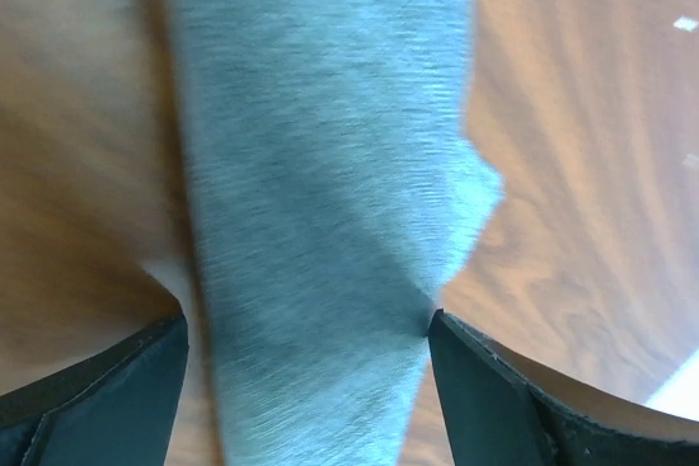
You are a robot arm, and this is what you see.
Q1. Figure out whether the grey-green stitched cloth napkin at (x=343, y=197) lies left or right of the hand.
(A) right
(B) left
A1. A

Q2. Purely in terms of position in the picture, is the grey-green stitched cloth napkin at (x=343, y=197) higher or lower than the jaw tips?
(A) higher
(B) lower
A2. A

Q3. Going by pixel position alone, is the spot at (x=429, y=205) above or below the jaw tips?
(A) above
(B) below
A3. A

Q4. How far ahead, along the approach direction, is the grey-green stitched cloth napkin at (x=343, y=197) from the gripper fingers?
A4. 0.020 m.

